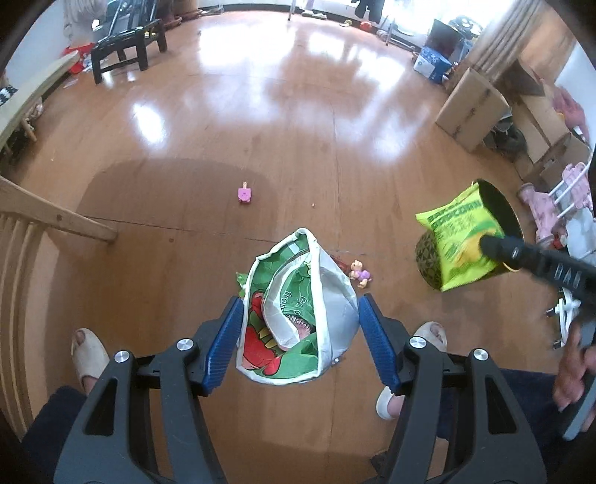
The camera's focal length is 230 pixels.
### Which has more distance from the camera: the surface at [462, 138] or the white bag at [298, 298]? Format: JSON
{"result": "surface at [462, 138]"}

### Which has more distance from the camera: the surface at [422, 73] or the surface at [435, 130]? Format: JSON
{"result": "surface at [422, 73]"}

### Which has more distance from the camera: the surface at [328, 114] or the surface at [242, 48]? Format: JSON
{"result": "surface at [242, 48]"}

### Which has more distance from the camera: the surface at [426, 129] or the surface at [161, 234]? Format: JSON
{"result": "surface at [426, 129]"}

### What's the as-the-crow-flies distance from the white bag at [298, 298] to the surface at [426, 129]? Use centimeters. Format: JSON
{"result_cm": 116.4}

### How far is the surface at [435, 130] away from the surface at [422, 73]? Use centimeters. Format: JSON
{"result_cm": 112.3}

### What is the direct line distance between the surface at [161, 234] and the surface at [328, 114]? Use centimeters. Format: JSON
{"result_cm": 70.2}

### Measure how far the surface at [242, 48] and the surface at [462, 138] are from each other. Use centimeters. Format: JSON
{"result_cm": 135.2}

